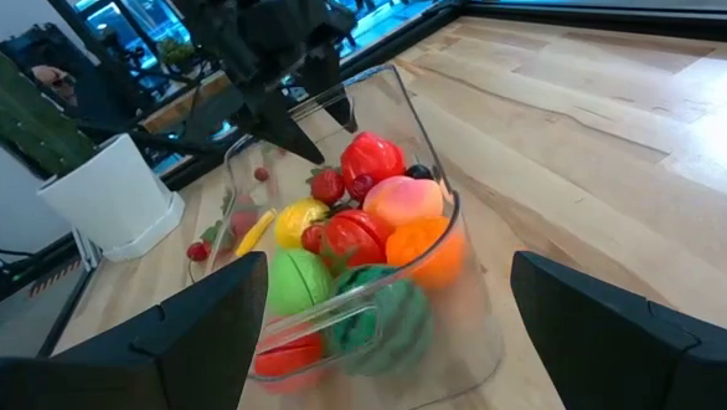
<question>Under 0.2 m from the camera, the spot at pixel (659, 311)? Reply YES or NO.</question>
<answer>YES</answer>
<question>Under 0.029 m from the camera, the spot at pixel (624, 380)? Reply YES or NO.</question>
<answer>NO</answer>
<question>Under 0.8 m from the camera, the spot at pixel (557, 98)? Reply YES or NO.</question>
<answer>YES</answer>
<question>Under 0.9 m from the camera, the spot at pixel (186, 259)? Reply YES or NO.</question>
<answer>YES</answer>
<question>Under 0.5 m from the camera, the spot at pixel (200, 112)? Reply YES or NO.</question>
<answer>YES</answer>
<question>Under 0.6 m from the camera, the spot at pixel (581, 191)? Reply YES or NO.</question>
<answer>YES</answer>
